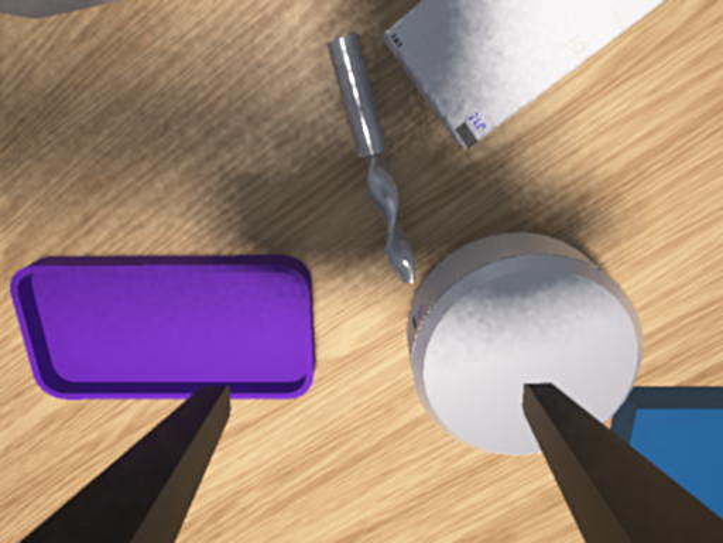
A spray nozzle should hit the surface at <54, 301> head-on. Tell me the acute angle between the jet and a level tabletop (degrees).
90
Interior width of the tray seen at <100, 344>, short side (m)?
0.056
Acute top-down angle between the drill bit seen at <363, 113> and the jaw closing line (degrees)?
76
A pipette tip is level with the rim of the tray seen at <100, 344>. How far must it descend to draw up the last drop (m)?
0.009
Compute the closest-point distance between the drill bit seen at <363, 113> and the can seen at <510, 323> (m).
0.004
